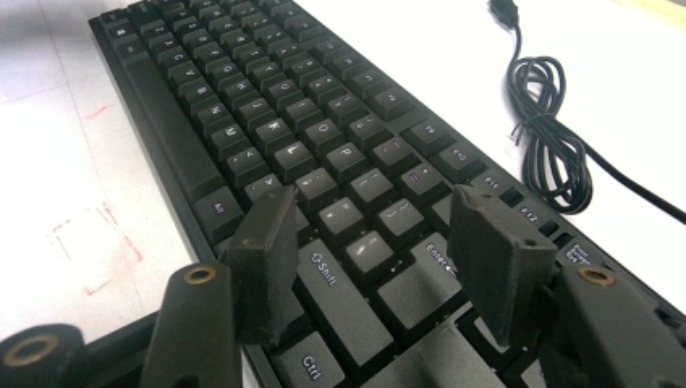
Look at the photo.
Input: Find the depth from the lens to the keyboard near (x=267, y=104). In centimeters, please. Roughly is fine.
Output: 18 cm
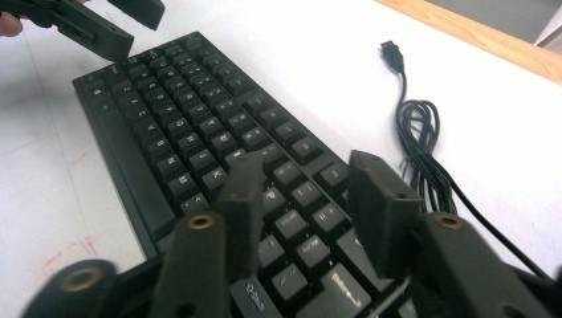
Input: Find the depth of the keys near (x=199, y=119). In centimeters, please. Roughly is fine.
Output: 21 cm
